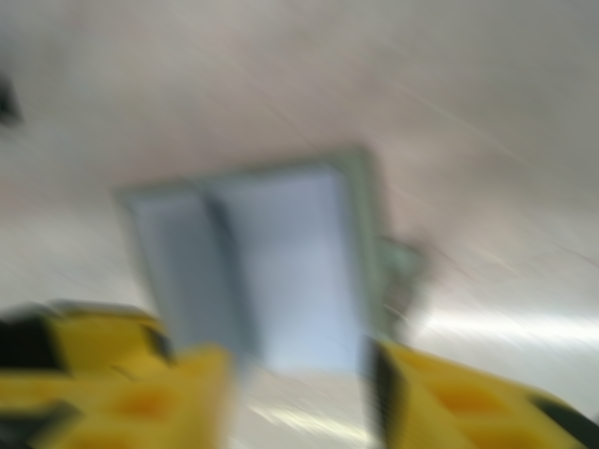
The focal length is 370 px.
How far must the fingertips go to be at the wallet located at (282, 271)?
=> 0.076 m
